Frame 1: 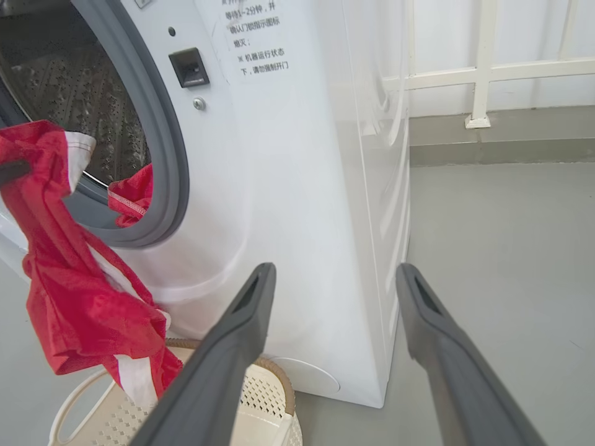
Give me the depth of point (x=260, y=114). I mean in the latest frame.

Approx. 7.3 inches

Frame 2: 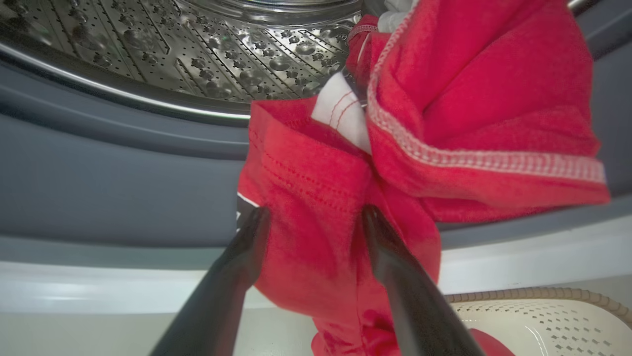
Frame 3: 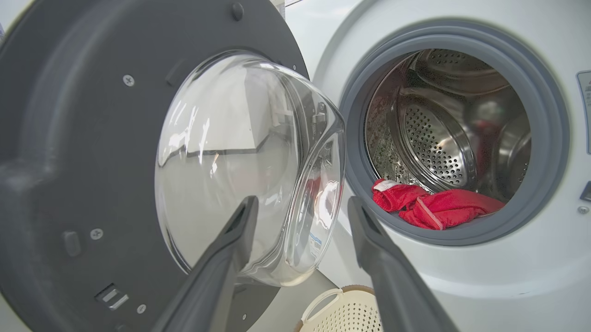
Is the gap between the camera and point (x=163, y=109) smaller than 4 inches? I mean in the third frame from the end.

No

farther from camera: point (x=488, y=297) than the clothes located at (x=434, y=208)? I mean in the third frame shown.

No

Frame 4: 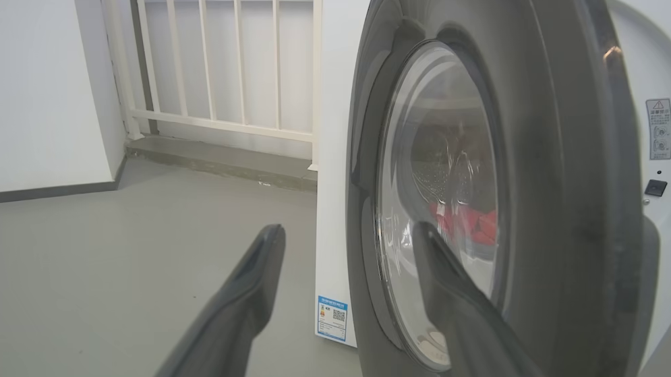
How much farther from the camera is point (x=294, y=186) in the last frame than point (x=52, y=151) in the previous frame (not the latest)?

53.5 inches

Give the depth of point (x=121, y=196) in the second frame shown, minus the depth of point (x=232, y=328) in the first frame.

1.3 inches

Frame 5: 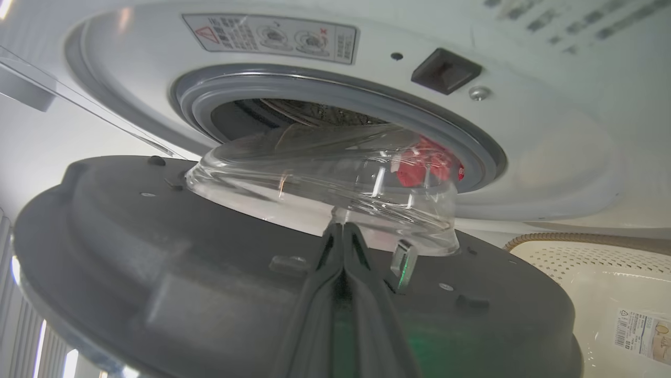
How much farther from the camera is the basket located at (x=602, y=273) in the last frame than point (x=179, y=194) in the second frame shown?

10.2 inches

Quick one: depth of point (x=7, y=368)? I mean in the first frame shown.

Approx. 27.6 inches

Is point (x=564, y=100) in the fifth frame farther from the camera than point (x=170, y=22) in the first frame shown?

No

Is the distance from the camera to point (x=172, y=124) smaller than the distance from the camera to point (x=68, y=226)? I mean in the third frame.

No

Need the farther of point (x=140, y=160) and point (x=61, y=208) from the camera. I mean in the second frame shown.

Point (x=140, y=160)

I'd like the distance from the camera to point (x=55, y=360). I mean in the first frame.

Approx. 11.4 inches

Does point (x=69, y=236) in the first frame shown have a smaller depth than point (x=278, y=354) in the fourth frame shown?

Yes

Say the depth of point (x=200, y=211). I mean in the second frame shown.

Approx. 4.9 inches

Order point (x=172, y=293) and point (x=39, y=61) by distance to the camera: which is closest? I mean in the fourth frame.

Point (x=172, y=293)

